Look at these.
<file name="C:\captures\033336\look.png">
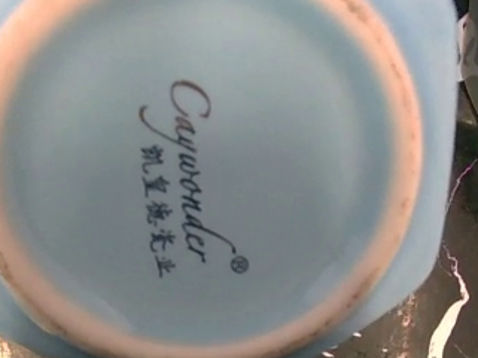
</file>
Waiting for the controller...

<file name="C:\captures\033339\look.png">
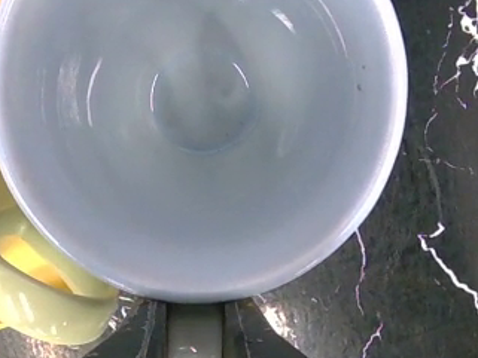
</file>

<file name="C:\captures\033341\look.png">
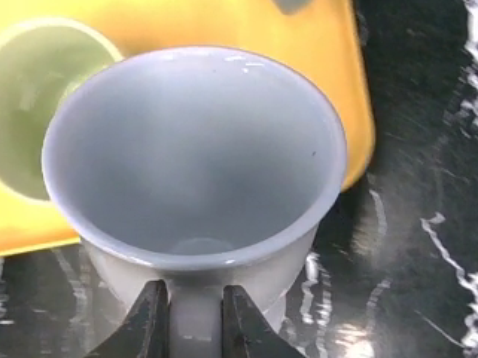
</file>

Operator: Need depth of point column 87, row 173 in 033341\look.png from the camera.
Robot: 16.8 centimeters
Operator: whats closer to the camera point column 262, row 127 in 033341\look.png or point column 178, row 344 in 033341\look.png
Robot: Point column 178, row 344 in 033341\look.png
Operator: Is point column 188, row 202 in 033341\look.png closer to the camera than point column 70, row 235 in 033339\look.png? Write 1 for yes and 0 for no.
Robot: 0
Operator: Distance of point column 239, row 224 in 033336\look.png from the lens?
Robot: 7.1 centimeters
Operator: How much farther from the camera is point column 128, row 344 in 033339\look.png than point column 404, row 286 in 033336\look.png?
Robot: 2.1 centimeters
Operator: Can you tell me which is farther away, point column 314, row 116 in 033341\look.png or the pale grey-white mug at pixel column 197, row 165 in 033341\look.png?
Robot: The pale grey-white mug at pixel column 197, row 165 in 033341\look.png
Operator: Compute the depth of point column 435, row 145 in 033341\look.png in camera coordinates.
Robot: 32.9 centimeters
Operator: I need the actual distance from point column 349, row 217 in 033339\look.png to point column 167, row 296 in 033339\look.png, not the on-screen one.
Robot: 4.2 centimeters
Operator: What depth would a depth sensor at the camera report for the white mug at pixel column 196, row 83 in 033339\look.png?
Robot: 17.2 centimeters
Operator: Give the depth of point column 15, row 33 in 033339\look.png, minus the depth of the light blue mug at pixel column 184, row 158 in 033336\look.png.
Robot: 4.8 centimeters
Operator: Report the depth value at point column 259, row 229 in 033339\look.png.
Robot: 13.4 centimeters
